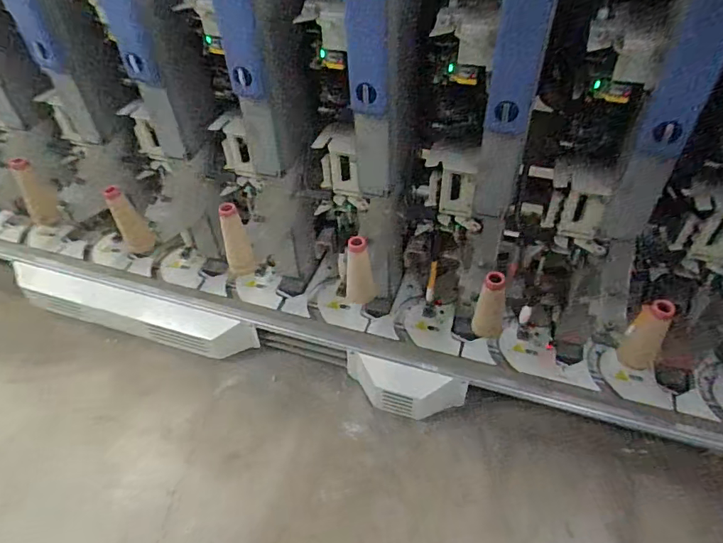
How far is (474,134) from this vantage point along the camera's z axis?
1080 millimetres

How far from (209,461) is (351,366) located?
550 millimetres

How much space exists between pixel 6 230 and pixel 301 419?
1.434 metres

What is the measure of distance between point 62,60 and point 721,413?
2.029 meters

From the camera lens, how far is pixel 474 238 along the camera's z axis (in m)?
1.236

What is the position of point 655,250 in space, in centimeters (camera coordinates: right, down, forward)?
(70.2, -5.0, 116.5)

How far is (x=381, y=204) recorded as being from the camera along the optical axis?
1299 millimetres

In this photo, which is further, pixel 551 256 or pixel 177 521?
pixel 177 521

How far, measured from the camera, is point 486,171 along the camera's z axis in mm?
1105

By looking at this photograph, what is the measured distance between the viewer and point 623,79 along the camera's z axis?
2.970 feet

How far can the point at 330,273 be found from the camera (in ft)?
5.304

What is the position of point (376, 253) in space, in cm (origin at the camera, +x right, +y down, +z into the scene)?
(4.3, -5.3, 142.5)

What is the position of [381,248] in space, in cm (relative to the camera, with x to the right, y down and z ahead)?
(5.7, -6.7, 142.5)

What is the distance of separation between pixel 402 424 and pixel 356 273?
2.161 ft

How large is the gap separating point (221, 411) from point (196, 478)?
216mm

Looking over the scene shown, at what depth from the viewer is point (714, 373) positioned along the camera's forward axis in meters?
1.209

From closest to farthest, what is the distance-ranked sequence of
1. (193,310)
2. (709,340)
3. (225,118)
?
1. (709,340)
2. (225,118)
3. (193,310)

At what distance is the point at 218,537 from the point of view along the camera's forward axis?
146.5 centimetres

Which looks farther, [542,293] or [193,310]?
[193,310]

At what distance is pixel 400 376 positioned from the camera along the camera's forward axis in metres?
1.541

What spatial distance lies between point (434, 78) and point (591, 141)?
362mm

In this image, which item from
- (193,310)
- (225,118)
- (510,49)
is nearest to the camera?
(510,49)

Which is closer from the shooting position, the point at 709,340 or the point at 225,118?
the point at 709,340
